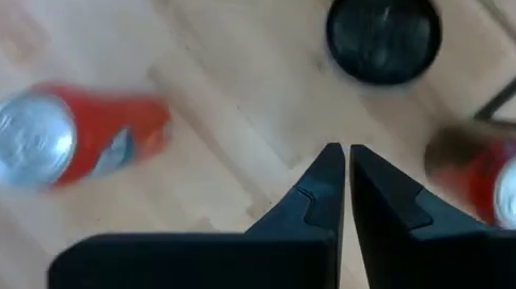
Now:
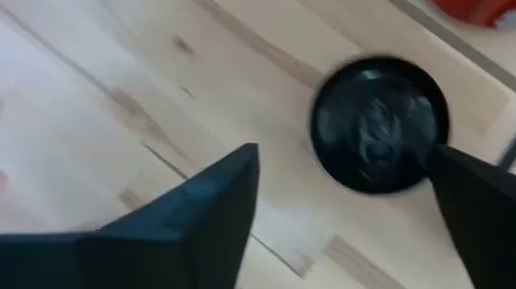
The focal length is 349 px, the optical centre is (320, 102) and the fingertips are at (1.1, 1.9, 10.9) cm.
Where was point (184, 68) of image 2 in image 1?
out of view
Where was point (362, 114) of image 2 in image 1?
[371, 21]
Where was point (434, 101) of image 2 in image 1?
[432, 25]
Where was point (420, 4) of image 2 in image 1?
out of view
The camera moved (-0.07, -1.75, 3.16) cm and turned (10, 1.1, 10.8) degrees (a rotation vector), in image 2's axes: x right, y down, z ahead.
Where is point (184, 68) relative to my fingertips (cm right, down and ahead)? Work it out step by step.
In image 1: out of view, so can't triangulate
Depth by eye ≈ 29.6 cm
Right of the camera = (x − centre x) × depth ÷ focal length = (184 − 320) × 29.6 ÷ 349 = -11.5 cm
Down from the camera = (y − centre y) × depth ÷ focal length = (68 − 102) × 29.6 ÷ 349 = -2.9 cm
Offset = (right, down, depth) − fingertips = (-11.5, -2.9, 29.6) − (1.1, 1.9, 10.9) = (-12.6, -4.8, 18.7) cm
Between the fingers? no
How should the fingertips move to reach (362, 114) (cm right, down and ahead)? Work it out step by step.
In image 1: (371, 21)
Lens distortion: small
Without the rotation = (371, 21) rotated by (-10, -1.1, -10.8) degrees = (353, 76)
Disparity in y = 76 − 114 = -38 px
Pixels from centre = 76 − 102 = -26 px
Depth = (focal length × move down − pixels from centre × move ahead) ÷ disparity = (349 × (-1.75) − (-26) × 3.16) ÷ (-38) = (-610.75 − (-82.16)) ÷ (-38) = -528.59 ÷ (-38) = 13.9 cm
Right of the camera = (x − centre x) × depth ÷ focal length = (362 − 320) × 13.9 ÷ 349 = 1.7 cm
Down from the camera = (y − centre y) × depth ÷ focal length = (114 − 102) × 13.9 ÷ 349 = 0.5 cm
Offset = (right, down, depth) − fingertips = (1.7, 0.5, 13.9) − (1.1, 1.9, 10.9) = (0.6, -1.4, 3.0) cm
Between the fingers? no
